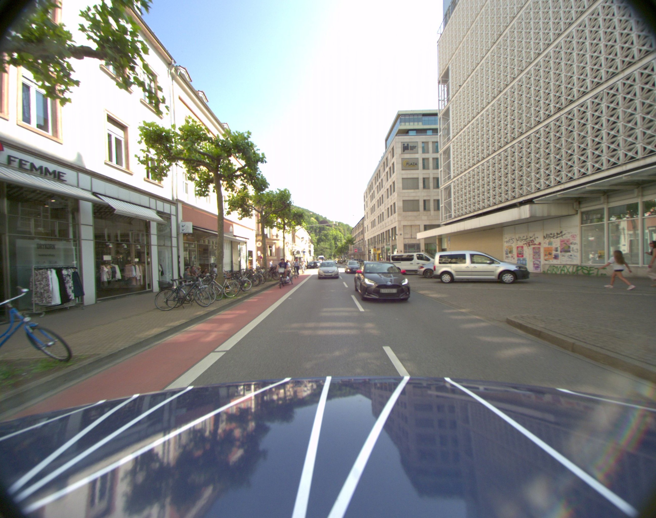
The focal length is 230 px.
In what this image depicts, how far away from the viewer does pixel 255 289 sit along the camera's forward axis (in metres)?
13.2

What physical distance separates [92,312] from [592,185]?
21.1 metres

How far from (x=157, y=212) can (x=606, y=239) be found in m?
23.8

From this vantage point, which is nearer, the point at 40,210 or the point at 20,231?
the point at 20,231

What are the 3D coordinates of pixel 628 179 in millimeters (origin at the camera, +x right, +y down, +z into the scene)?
(11880, -3260, 9150)

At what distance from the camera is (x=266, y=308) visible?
28.0 feet

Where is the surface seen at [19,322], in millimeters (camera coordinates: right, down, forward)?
(-9304, 1838, 6909)

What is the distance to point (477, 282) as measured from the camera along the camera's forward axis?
13.1 m

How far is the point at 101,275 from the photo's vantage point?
9830 millimetres

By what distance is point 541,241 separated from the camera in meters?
15.4

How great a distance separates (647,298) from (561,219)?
888 cm

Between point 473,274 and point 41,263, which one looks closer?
point 41,263

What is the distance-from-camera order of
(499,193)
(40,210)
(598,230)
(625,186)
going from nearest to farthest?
(625,186) < (40,210) < (598,230) < (499,193)

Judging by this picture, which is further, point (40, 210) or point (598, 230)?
point (598, 230)

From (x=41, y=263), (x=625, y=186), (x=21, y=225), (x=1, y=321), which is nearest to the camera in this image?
(x=1, y=321)

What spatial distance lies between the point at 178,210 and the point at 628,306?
20.3 m

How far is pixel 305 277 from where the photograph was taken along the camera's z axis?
2294 cm

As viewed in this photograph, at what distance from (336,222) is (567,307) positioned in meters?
25.7

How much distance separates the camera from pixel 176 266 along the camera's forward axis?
1418 centimetres

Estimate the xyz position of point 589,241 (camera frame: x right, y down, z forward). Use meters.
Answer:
(14.74, -1.16, 13.05)

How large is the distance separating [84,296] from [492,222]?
2257 cm

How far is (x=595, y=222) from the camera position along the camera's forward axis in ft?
41.9

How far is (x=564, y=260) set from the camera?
1397 cm
